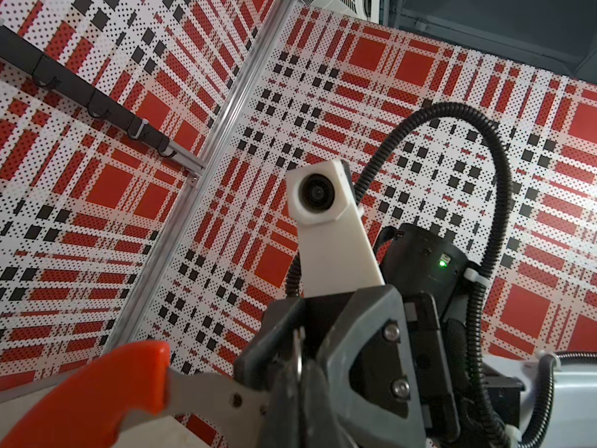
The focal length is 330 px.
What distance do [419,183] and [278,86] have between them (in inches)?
15.89

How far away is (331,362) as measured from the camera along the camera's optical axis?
0.11 metres

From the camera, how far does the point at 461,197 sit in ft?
2.24

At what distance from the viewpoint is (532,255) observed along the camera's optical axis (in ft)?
2.11

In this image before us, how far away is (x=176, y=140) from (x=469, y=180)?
620 mm

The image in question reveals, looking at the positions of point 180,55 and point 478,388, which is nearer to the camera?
point 478,388

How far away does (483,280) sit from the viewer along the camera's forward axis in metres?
0.25

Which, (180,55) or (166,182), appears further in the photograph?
(166,182)

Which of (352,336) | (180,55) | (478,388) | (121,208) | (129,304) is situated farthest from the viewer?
(129,304)

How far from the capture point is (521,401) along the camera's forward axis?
0.27 m

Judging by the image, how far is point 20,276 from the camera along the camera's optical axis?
21.40 inches

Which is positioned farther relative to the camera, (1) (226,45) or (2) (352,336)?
(1) (226,45)

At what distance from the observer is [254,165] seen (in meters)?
0.80

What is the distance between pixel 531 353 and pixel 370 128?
51.0 centimetres

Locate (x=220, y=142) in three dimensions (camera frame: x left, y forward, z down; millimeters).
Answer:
(190, 803, -188)

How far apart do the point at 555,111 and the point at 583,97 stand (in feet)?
0.19

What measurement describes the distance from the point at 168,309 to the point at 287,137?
0.47 metres

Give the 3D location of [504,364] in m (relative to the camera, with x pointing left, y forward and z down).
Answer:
(-0.193, 0.324, 0.123)

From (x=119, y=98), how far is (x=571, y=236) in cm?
84.5

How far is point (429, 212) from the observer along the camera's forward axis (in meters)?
0.69

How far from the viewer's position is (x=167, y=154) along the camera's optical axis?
0.65 meters

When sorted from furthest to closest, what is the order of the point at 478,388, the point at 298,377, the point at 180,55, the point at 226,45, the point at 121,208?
the point at 226,45 > the point at 121,208 > the point at 180,55 > the point at 478,388 > the point at 298,377

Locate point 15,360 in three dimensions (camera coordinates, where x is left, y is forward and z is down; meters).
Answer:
(0.492, 0.601, 0.219)
